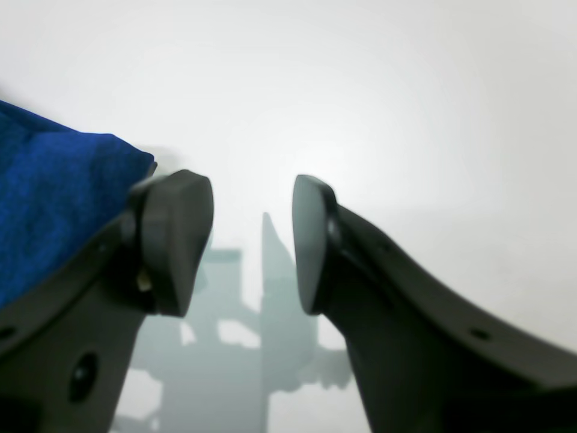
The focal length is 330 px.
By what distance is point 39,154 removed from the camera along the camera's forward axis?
0.492ft

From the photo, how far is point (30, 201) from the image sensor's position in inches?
5.60

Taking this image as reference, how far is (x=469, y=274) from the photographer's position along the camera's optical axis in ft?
0.62

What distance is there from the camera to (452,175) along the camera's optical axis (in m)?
0.19

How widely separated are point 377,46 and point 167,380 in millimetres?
223

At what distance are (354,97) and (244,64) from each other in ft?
0.21

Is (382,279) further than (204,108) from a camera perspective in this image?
No

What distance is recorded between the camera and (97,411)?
0.07 metres

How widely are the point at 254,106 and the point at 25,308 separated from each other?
0.15m

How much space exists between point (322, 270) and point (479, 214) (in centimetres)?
14.1

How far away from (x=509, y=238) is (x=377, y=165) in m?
0.08

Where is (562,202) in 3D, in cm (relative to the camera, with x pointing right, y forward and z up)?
(14.8, 19.1, 0.8)

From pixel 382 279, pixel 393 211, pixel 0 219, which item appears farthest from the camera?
pixel 393 211

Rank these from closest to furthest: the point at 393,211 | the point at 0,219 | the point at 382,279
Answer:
the point at 382,279
the point at 0,219
the point at 393,211

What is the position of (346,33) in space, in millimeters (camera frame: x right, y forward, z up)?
(31, 185, 100)

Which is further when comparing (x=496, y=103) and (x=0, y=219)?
(x=496, y=103)

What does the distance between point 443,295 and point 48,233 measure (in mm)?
161

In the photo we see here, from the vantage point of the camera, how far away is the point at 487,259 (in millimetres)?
189

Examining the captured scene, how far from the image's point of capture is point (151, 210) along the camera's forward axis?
0.08m

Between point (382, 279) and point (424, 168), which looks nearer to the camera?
point (382, 279)

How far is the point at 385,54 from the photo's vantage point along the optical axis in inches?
7.31

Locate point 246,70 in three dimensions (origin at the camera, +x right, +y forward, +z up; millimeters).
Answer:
(-24, 183, 82)

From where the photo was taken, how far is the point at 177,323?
18.4cm
